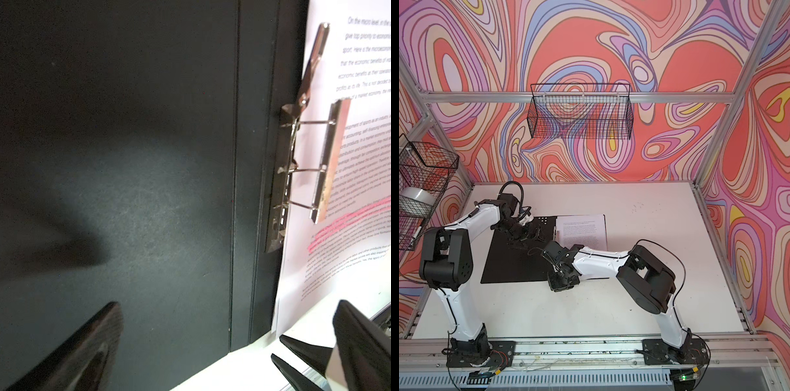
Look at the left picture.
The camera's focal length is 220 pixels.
the metal clip near (x=330, y=162) fingertip range: 3.7 in.
